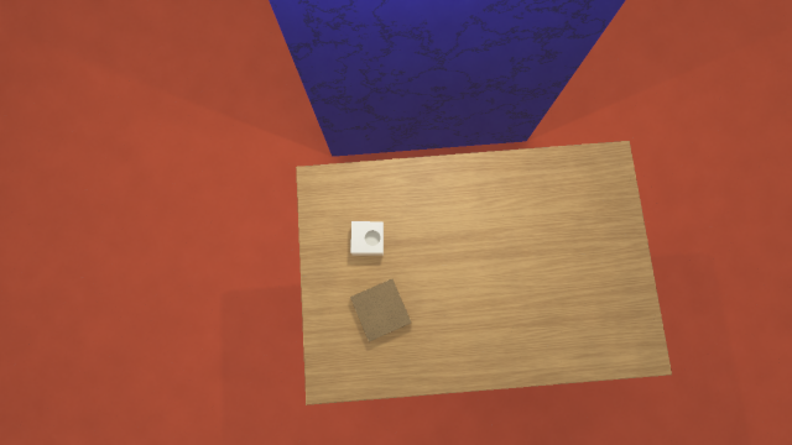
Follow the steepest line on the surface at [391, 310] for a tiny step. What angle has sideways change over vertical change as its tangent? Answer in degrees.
90
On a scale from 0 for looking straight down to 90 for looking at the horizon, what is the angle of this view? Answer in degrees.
11
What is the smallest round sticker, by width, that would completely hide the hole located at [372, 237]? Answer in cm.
3.6
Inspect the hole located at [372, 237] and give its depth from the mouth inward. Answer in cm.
2.0
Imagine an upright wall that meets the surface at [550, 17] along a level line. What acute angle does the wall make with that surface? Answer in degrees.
0
